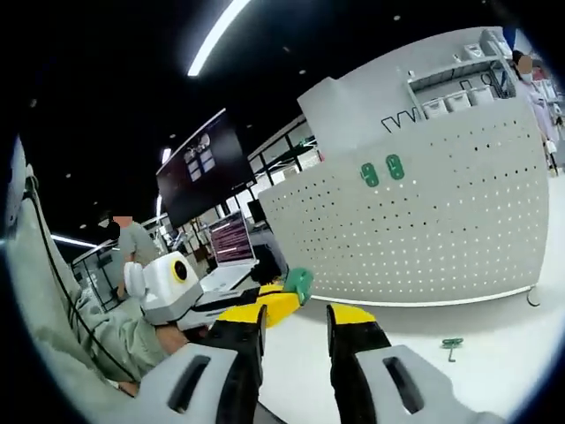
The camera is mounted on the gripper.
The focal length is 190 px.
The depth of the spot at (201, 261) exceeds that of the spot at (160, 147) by 193 cm.
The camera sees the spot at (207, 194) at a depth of 74 cm.
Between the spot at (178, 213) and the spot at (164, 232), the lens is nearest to the spot at (178, 213).
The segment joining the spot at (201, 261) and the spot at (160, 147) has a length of 300 cm.
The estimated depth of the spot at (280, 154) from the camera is 430 cm.
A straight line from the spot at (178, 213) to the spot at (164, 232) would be 469 cm long.
